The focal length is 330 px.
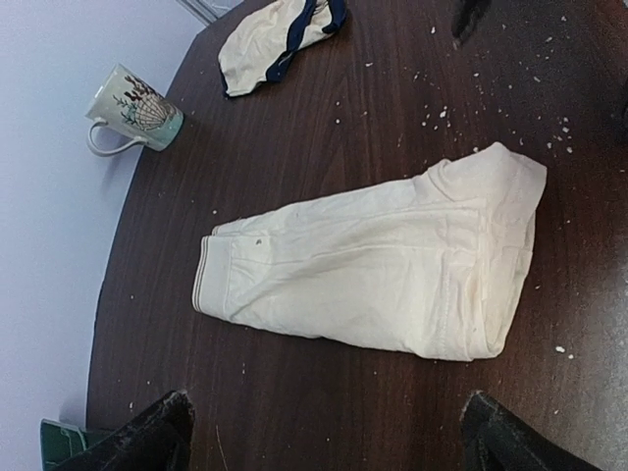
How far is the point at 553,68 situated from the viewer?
0.171 meters

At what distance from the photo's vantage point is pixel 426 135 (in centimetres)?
21.4

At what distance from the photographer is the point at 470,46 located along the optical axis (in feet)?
0.704

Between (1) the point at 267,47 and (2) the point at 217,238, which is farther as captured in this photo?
(1) the point at 267,47

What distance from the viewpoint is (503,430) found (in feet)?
0.220

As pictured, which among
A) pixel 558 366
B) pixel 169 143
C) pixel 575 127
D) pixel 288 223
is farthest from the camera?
pixel 169 143

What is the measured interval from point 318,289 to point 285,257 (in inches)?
1.36

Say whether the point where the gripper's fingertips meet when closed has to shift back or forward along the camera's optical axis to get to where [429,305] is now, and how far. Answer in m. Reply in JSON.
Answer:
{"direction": "forward", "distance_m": 0.070}

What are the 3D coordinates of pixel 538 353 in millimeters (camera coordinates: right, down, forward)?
(109, 55, 137)

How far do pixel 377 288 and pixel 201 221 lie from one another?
0.221 meters

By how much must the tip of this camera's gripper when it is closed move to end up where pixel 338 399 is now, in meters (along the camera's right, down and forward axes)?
(0.008, 0.043, 0.096)

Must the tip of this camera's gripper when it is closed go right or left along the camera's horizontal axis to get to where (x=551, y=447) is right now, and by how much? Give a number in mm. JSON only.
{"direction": "right", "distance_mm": 52}

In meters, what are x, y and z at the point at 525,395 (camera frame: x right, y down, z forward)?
(0.102, 0.076, 0.133)

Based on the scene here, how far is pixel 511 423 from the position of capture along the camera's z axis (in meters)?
0.068

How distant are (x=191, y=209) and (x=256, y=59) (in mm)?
202

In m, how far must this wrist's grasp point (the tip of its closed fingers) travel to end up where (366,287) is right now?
0.099

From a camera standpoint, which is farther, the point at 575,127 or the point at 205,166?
the point at 205,166

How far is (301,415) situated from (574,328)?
0.172 metres

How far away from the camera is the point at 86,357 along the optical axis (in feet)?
1.359

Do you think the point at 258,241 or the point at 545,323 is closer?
the point at 545,323

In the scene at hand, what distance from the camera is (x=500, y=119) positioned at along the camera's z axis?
186mm

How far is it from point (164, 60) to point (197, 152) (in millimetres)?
366

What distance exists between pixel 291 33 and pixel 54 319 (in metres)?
0.522

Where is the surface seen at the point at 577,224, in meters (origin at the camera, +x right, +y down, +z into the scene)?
(0.138, -0.011, 0.143)

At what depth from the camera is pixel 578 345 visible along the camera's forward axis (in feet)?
0.413

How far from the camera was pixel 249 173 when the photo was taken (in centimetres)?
30.9

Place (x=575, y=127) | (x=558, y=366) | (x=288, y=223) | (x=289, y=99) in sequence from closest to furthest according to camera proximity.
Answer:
(x=558, y=366), (x=575, y=127), (x=288, y=223), (x=289, y=99)
